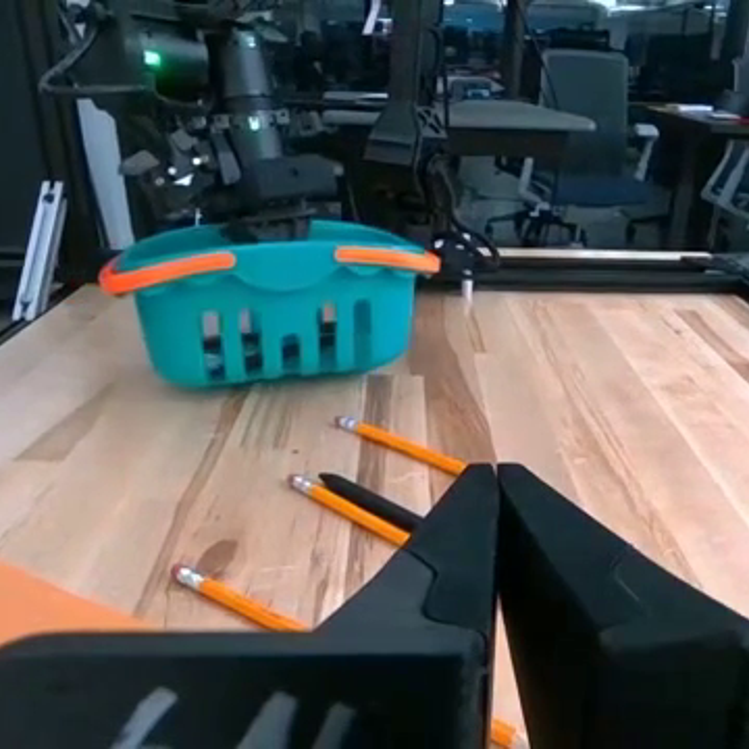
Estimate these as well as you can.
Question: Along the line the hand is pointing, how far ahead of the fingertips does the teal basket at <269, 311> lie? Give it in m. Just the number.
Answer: 0.35

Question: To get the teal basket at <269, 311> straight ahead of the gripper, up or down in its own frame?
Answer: down

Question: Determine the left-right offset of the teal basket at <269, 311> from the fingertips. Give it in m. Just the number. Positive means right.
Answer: -0.12

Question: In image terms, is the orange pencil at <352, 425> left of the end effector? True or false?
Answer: true

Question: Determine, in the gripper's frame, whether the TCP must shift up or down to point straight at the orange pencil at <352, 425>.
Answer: down

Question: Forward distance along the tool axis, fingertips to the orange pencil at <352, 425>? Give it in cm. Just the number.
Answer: 33

